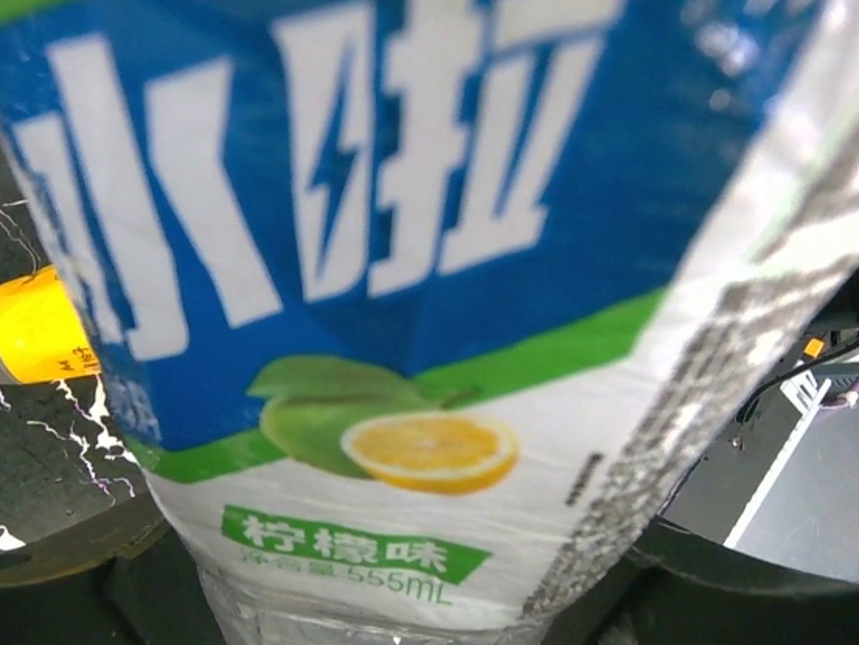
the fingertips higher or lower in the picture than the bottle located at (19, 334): Lower.
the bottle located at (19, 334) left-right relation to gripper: Left.
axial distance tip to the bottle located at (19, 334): 10.1 cm.
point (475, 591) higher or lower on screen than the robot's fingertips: Lower.
